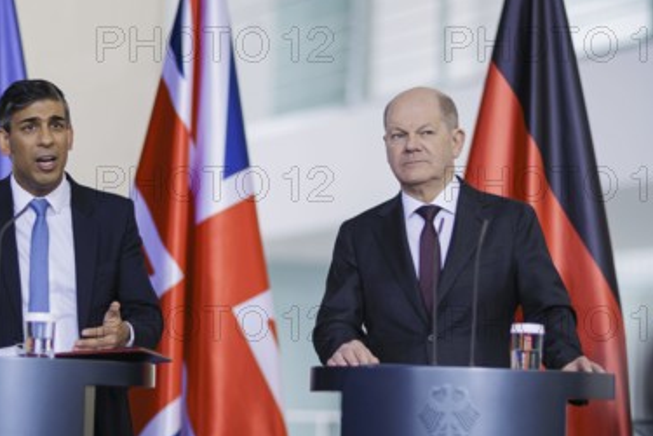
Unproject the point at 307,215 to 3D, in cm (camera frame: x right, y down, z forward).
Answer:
(-14, -2, 1139)

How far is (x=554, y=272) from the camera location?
12.7ft

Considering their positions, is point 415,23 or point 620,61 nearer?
point 620,61

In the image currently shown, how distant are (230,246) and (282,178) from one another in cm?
634

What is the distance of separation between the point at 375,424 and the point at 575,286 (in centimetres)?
167

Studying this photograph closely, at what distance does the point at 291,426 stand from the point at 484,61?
190 inches

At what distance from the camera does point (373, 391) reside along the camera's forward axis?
130 inches

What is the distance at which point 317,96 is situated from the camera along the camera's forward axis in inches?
504

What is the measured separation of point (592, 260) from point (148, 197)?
146 cm

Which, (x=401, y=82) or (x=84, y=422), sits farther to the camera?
(x=401, y=82)

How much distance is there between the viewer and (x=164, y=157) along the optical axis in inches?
203

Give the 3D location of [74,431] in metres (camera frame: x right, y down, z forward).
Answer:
(-0.54, 0.46, 3.27)

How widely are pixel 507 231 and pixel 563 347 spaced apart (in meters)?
0.35

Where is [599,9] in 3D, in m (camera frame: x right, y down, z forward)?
(1.82, -1.39, 10.32)

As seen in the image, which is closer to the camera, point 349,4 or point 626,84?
point 626,84

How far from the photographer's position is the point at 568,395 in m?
3.32

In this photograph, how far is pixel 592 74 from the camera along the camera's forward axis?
27.9ft

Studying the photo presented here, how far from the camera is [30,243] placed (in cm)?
387

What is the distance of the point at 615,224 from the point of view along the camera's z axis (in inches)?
383

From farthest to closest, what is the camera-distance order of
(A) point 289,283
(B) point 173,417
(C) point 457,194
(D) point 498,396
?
(A) point 289,283, (B) point 173,417, (C) point 457,194, (D) point 498,396

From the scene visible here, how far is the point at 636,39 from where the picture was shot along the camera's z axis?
8732 mm

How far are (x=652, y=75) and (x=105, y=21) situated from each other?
16.5 ft

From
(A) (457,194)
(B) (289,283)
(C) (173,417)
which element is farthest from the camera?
(B) (289,283)
